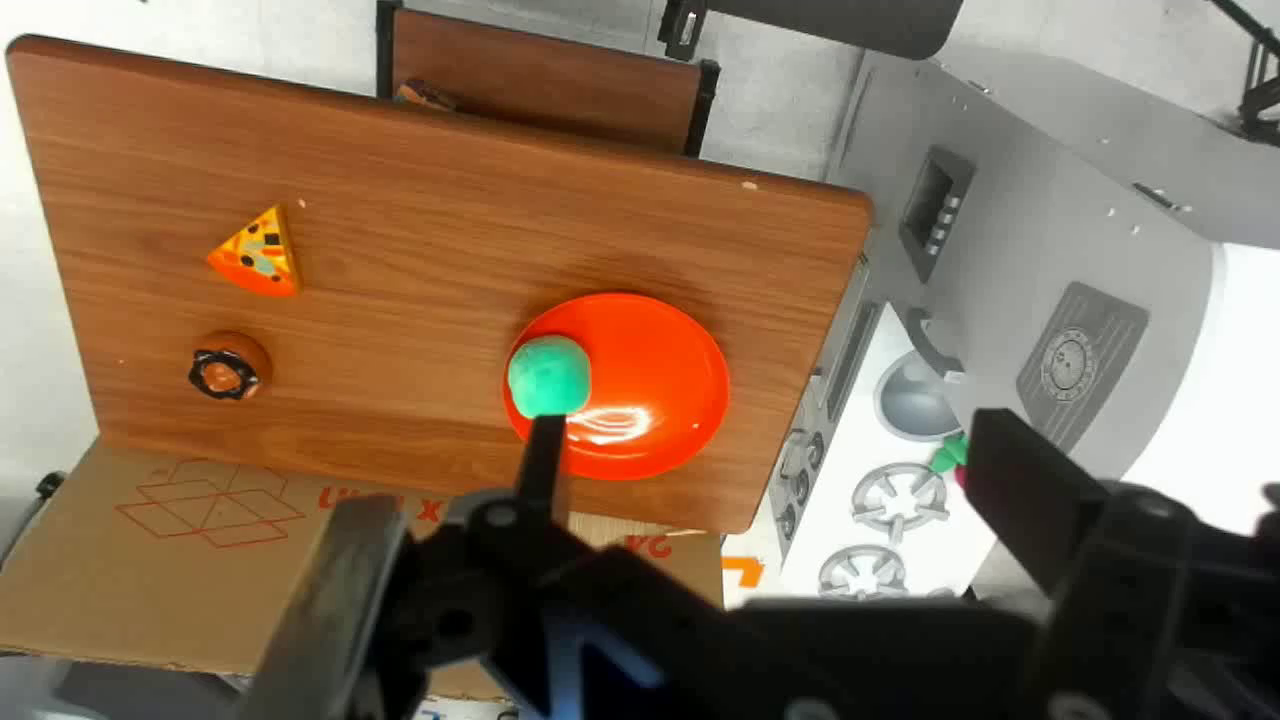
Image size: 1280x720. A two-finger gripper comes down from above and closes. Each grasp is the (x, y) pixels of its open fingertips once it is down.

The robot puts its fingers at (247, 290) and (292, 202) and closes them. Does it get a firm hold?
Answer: Yes

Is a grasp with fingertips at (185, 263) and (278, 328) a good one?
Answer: No

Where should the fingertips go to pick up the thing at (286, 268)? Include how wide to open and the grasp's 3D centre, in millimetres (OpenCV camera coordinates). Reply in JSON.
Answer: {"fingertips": [[227, 218], [316, 294]], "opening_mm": 77, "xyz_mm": [-272, -78, 539]}

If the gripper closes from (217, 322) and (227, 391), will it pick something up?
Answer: Yes

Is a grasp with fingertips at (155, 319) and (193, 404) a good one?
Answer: No

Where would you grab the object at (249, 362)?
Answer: [[195, 331], [279, 388]]

